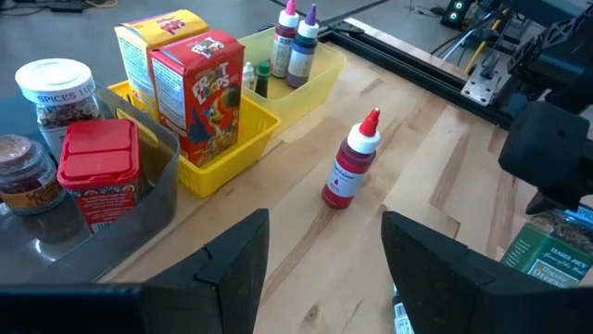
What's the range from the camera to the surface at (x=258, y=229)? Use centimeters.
Roughly 9 cm from the viewpoint.
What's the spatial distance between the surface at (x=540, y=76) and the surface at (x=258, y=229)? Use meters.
approx 0.55 m
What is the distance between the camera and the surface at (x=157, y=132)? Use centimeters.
The camera is 24 cm from the surface at (x=157, y=132).
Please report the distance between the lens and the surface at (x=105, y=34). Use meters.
Somewhere near 2.02 m.
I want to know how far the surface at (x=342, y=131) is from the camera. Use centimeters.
About 42 cm from the camera.
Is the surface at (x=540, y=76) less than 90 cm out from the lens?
Yes
